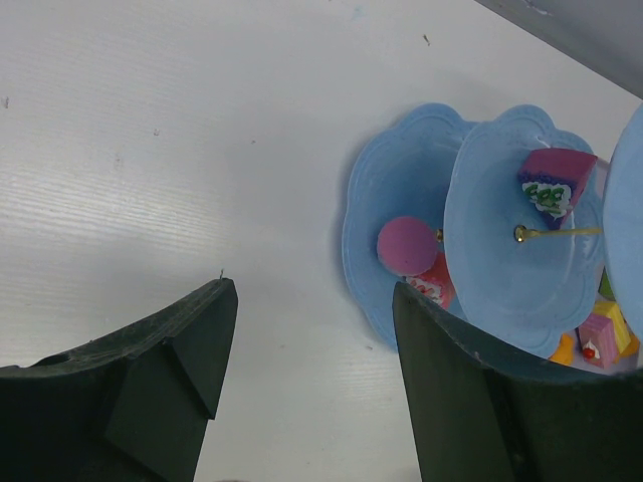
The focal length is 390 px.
The side-to-side move that centers the gripper on the pink ball at column 407, row 243 is 0.077m right.
The lateral offset of the purple cake at column 555, row 175 from the gripper fingertips is 0.180m right.
The gripper's remaining advance to be level with the purple cake at column 555, row 175 is 0.153m.
In the pointing direction, the distance still to close between the jaws and the pink ball at column 407, row 243 is 0.145m.
